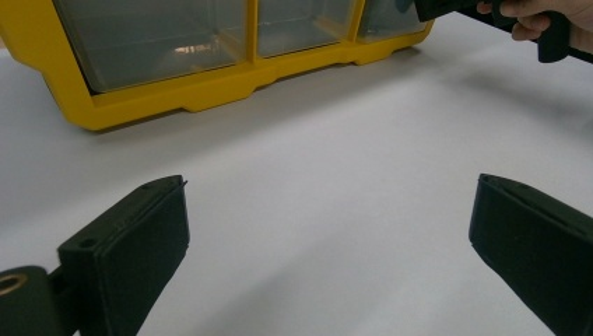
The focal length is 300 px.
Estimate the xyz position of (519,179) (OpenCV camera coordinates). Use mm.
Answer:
(171, 9, 231)

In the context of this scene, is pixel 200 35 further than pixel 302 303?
Yes

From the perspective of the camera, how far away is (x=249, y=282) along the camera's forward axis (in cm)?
14.7

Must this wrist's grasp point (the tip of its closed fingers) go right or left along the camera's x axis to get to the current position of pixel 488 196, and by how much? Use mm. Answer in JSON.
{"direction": "right", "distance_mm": 44}

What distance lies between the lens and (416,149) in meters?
0.24

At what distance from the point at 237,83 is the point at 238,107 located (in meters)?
0.02

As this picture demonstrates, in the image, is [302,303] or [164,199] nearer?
[164,199]

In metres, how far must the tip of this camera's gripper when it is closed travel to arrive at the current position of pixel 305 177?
0.09

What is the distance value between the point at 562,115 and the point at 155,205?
0.40 metres

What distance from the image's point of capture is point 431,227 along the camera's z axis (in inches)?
7.34

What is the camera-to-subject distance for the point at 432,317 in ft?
0.48

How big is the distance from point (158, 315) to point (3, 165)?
5.44 inches

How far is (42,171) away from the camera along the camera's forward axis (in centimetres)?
17.8

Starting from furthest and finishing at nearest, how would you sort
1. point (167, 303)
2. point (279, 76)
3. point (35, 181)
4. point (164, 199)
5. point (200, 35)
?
point (279, 76), point (200, 35), point (35, 181), point (167, 303), point (164, 199)

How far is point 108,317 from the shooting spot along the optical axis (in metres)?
0.06

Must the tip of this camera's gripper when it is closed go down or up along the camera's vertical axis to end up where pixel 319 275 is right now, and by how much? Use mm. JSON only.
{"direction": "down", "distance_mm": 47}

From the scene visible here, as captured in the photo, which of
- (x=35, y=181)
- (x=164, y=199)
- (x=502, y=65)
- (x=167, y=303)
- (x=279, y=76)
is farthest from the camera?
(x=502, y=65)

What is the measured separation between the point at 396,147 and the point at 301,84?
10.9 centimetres

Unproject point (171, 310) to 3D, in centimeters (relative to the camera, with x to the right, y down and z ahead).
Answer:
(-5.6, 6.3, 13.4)

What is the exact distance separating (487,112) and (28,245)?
36.4 cm

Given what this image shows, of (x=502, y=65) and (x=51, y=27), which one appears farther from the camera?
(x=502, y=65)

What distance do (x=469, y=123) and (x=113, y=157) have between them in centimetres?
29.0

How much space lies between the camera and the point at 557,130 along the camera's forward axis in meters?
0.29

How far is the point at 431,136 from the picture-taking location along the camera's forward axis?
255 mm

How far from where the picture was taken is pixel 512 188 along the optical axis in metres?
0.08

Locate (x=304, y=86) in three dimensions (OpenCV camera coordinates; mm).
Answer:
(7, -78, 288)

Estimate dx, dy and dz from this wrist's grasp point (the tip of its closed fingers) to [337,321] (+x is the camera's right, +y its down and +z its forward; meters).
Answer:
(0.009, 0.063, 0.026)
